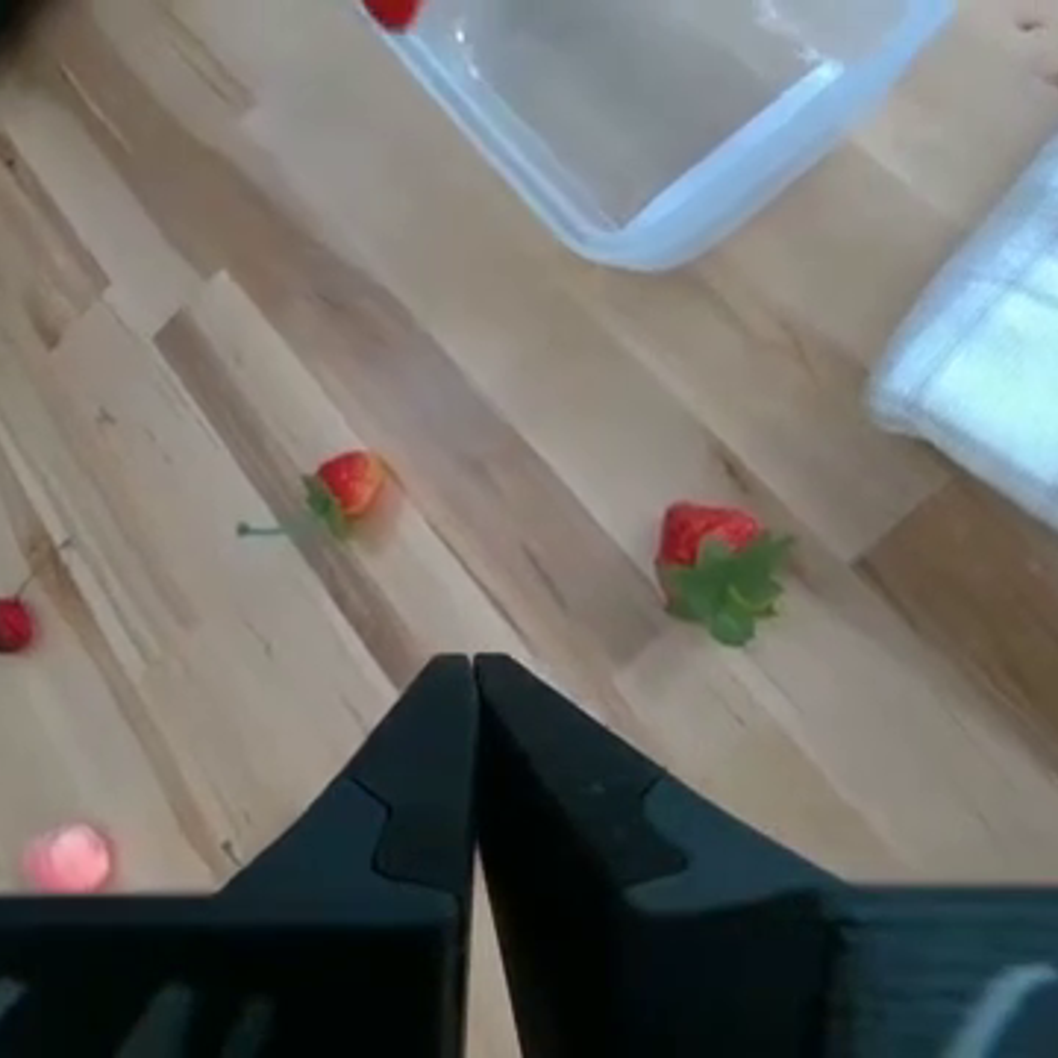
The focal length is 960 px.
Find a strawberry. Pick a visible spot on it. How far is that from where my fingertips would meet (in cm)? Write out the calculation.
Where the fingertips would meet: pixel (486, 695), depth: about 10.9 cm
Strawberry: pixel (718, 553), depth: about 25.7 cm
Forward = object depth - fingertip depth = 25.7 - 10.9 = 14.8 cm
Right of the fingertips: about 7.7 cm
Down from the fingertips: about -1.3 cm
Straight-line distance = sqrt(forward^2 + right^2 + down^2) = sqrt(14.8^2 + 7.7^2 + (-1.3)^2) = 16.7 cm
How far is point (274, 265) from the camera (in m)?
0.382
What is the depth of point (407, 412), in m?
0.344
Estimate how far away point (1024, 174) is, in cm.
24.9
